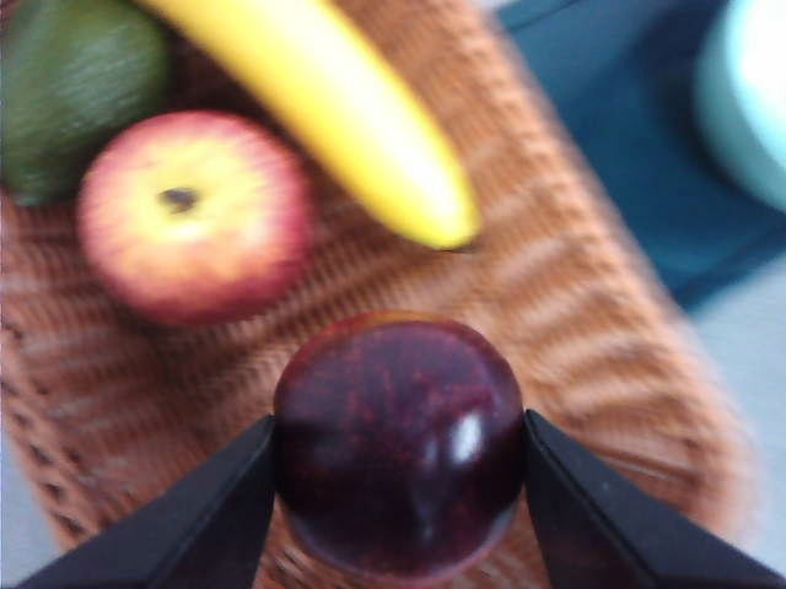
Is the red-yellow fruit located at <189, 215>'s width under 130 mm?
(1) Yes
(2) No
(1) Yes
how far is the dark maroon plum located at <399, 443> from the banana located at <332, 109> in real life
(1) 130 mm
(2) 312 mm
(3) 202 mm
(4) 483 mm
(1) 130 mm
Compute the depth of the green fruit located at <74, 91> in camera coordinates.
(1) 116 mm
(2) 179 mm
(2) 179 mm
